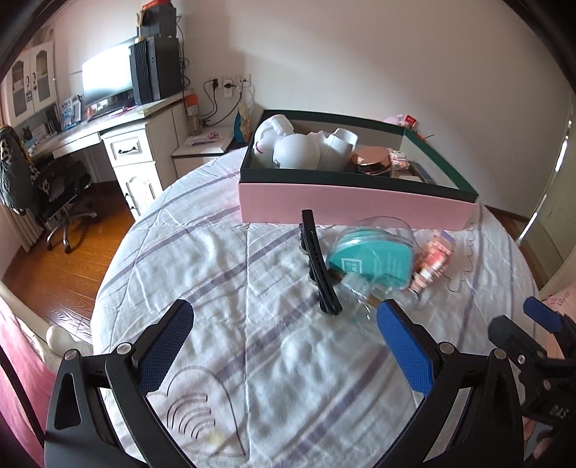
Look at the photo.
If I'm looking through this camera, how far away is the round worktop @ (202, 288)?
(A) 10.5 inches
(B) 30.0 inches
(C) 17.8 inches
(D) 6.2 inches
D
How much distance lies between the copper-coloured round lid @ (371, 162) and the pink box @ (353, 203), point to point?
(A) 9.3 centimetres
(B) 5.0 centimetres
B
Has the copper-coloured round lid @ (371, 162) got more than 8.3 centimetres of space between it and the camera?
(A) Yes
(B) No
A
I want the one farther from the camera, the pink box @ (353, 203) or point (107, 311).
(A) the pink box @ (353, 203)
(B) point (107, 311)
A
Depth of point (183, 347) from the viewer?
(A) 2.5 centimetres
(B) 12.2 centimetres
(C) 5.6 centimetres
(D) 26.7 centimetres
B
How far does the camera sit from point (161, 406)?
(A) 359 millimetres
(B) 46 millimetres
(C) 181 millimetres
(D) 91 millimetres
D
